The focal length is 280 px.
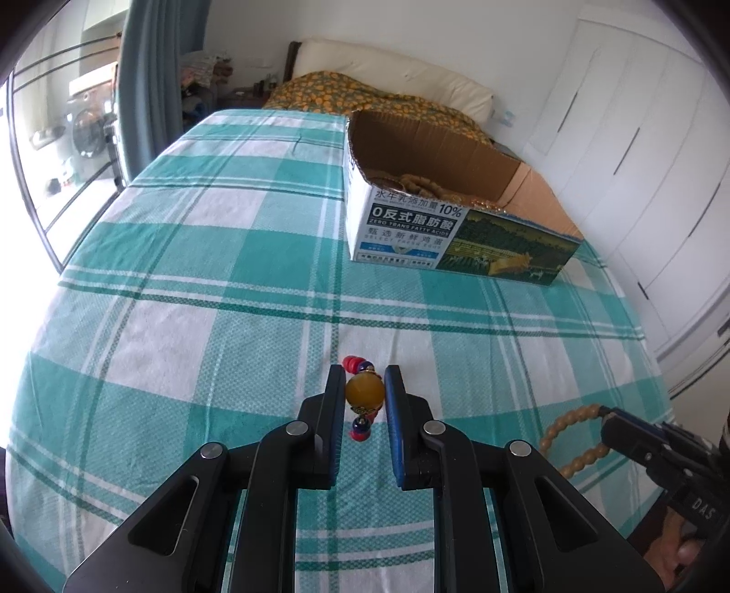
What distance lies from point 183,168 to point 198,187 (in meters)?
0.074

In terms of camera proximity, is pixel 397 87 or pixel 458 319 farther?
pixel 397 87

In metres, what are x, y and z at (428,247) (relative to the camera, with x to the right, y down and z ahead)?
(0.061, -0.051, 0.251)

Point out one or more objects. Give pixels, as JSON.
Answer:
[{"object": "red beaded bracelet", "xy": [363, 392]}]

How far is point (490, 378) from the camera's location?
0.210m

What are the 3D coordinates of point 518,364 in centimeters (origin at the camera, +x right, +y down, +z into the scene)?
(14.4, 5.7, 22.7)

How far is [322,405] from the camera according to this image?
0.296 ft

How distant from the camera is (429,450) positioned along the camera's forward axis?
2.84 inches

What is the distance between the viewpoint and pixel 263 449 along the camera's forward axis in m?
0.066

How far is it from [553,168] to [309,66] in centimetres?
224.6

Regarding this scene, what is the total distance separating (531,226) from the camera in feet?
0.765

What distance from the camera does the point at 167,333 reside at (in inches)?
6.68

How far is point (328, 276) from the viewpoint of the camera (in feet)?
0.787

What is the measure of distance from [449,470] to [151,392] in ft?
0.594

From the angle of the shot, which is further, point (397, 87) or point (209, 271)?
point (397, 87)

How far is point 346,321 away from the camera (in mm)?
216

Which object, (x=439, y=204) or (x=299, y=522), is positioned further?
(x=439, y=204)

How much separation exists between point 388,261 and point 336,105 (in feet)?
5.898
